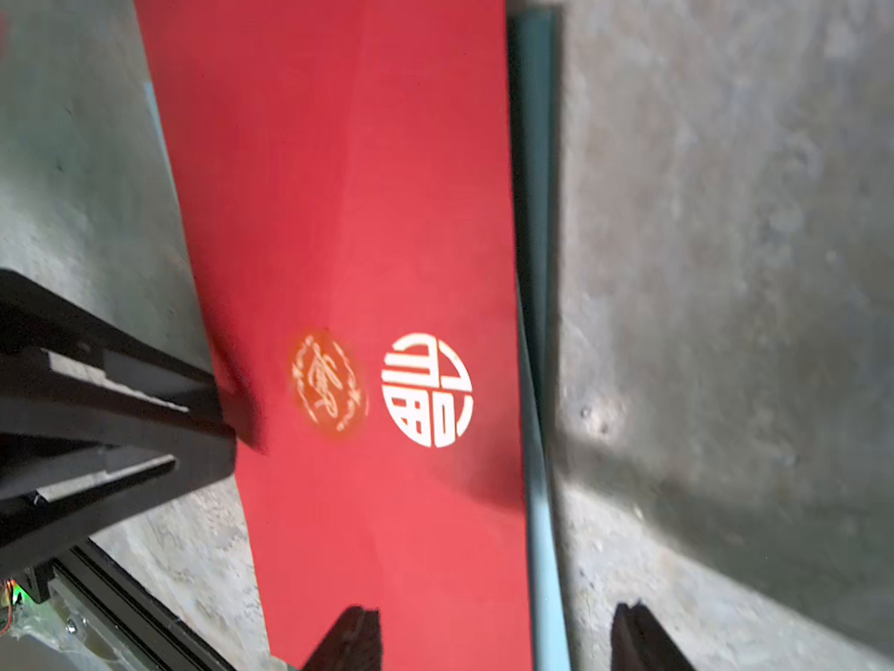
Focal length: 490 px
Tell me how much farther the gripper must advance to line up with the red envelope. Answer in centimetres. Roughly is fine.
About 6 centimetres
Give the horizontal offset in the image from the fingertips to the red envelope. Answer in centimetres. Roughly is fine.
Left 4 centimetres
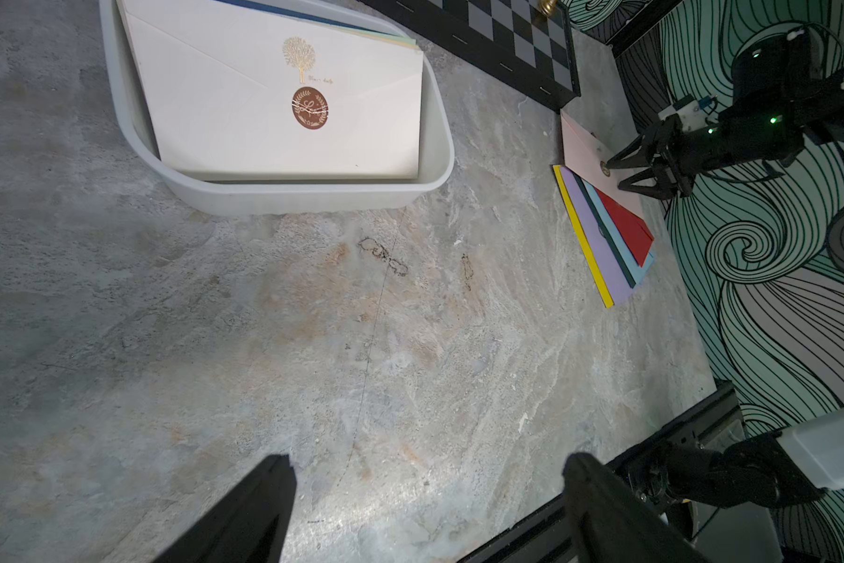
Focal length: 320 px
Tell me how much farther the gripper must advance to line up with the cream envelope @ (248, 123). Answer in centimetres. Roughly is fine.
About 21 centimetres
Give the horizontal offset in the image from the fingertips to the cream envelope @ (248, 123). Answer in centimetres. Roughly is fine.
Left 14 centimetres
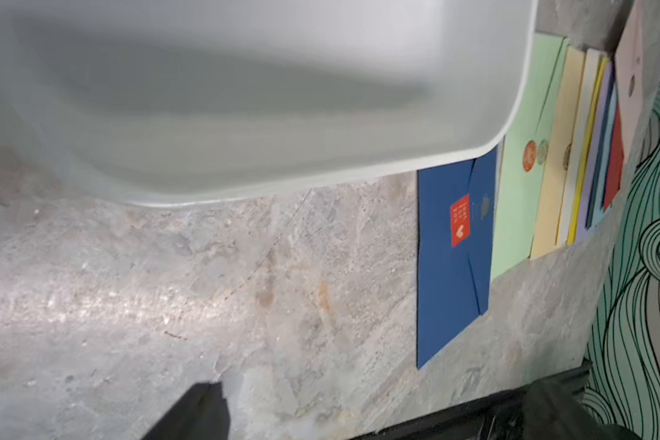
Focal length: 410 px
Tell me how much farther the gripper must advance to line up with the green envelope @ (525, 144). Answer in centimetres. Roughly is fine.
About 30 centimetres
Give the horizontal offset in the image from the fingertips to the green envelope @ (525, 144). Answer in centimetres. Roughly is fine.
Right 15 centimetres
